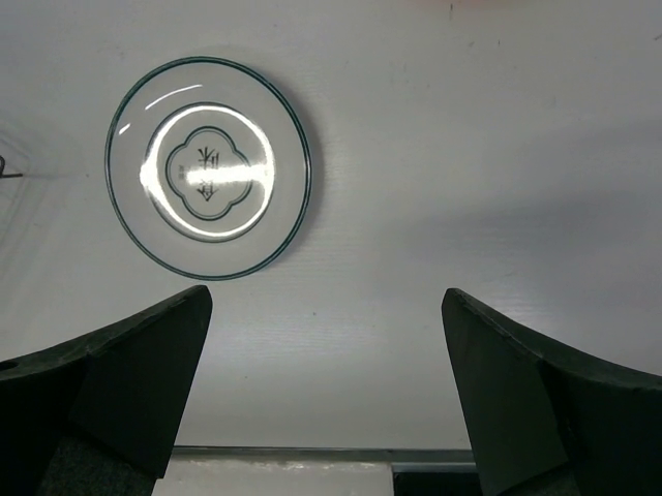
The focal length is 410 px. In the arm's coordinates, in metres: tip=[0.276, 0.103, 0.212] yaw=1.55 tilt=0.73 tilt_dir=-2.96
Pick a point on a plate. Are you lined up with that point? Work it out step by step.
Plate: pixel (208, 154)
Where the gripper would land, going straight down: (376, 231)
Offset right in the picture ≈ -0.144 m
Offset up in the picture ≈ 0.063 m
Picture right, in the arm's axes = (cos(yaw), sin(yaw)) = (cos(1.55), sin(1.55)) = (0.021, 1.000)
Picture up, in the arm's axes = (-sin(yaw), cos(yaw)) = (-1.000, 0.021)
Move = offset right × picture right + offset up × picture up = -0.144 × (0.021, 1.000) + 0.063 × (-1.000, 0.021) = (-0.066, -0.143) m
Goal = tip + move = (0.276, 0.103) + (-0.066, -0.143) = (0.210, -0.040) m
Length of the move = √((-0.066)² + (-0.143)²) = 0.157 m
Lined up (within 0.02 m)? 0.157 ≥ 0.02, so no
